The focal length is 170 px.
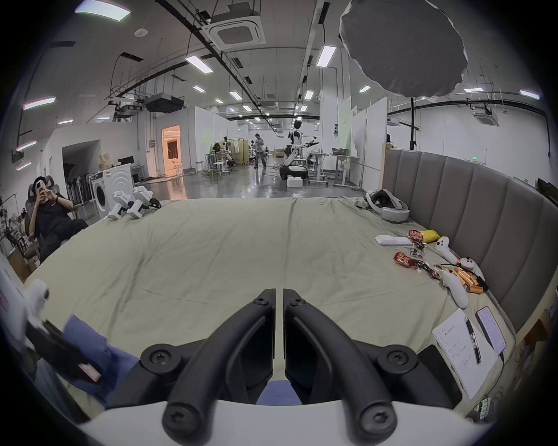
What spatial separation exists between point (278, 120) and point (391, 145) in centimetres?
669.3

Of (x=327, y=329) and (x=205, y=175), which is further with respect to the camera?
(x=205, y=175)

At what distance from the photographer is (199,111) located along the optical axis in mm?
5528

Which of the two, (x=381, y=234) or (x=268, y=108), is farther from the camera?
(x=268, y=108)

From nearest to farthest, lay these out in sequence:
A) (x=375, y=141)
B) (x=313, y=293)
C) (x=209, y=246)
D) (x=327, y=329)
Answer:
(x=327, y=329)
(x=313, y=293)
(x=209, y=246)
(x=375, y=141)

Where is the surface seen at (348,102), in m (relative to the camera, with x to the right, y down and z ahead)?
(1.582, -2.737, 2.881)

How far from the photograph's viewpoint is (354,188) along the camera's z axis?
3311 millimetres

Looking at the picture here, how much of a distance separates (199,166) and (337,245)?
23.450 feet

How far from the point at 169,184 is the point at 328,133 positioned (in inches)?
223.82

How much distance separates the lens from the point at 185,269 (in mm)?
391

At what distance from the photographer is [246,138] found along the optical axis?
649.8cm

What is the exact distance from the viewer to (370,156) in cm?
268.1

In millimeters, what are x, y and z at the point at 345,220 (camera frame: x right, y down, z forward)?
(288, -12, 683)

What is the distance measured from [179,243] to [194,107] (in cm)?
761.8

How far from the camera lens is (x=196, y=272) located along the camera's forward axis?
15.07 inches

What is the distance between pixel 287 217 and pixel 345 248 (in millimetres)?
304

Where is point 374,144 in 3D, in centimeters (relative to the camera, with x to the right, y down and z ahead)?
(170.3, -140.5, 242.6)

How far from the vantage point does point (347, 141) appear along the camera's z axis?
3.23 m

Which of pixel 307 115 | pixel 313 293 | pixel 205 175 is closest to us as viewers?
pixel 313 293

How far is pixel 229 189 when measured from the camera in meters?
3.55

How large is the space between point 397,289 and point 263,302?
0.39 meters

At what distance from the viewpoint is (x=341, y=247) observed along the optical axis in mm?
498

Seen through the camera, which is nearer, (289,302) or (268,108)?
(289,302)
